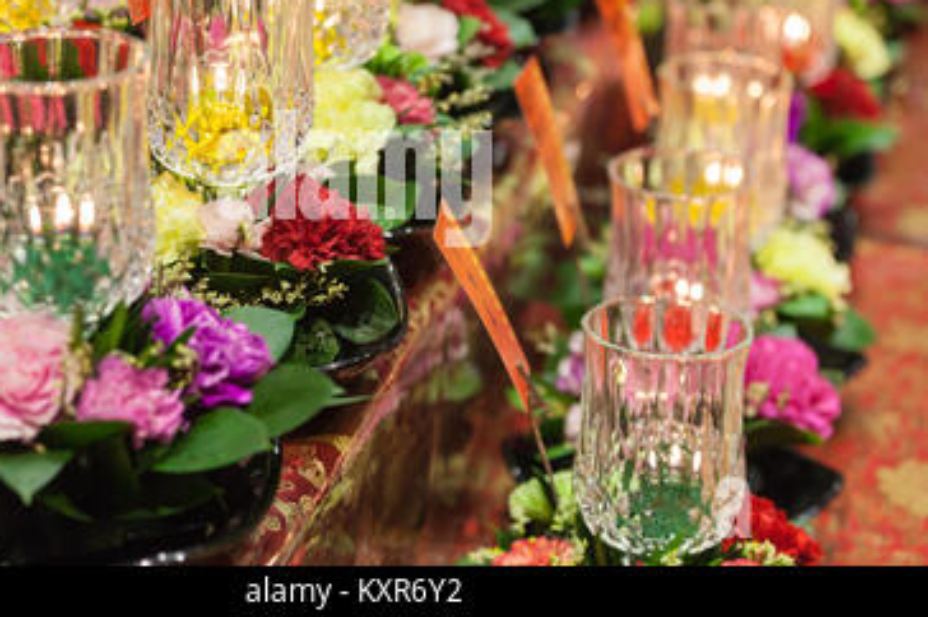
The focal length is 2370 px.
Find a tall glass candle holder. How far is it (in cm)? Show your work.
Location: (54, 172)
Opposite edges: (52, 29), (59, 314)
Size in pixels = √((59 - 52)² + (314 - 29)²) = 285 px
Actual size ≈ 12.1 cm
Distance = focal length × actual size / size in pixels = 2370 × 12.1 / 285 = 100.6 cm
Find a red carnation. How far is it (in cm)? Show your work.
Location: (778, 534)
Opposite edges: (750, 513), (819, 559)
Size in pixels = √((819 - 750)² + (559 - 513)²) = 83 px
Actual size ≈ 4.3 cm
Distance = focal length × actual size / size in pixels = 2370 × 4.3 / 83 = 122.8 cm
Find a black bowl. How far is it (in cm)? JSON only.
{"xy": [54, 531], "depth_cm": 99.1}
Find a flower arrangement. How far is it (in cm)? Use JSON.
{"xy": [90, 409], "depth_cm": 97.8}
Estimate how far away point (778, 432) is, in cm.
143.9
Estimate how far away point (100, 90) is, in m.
0.990
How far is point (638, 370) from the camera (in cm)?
117.9
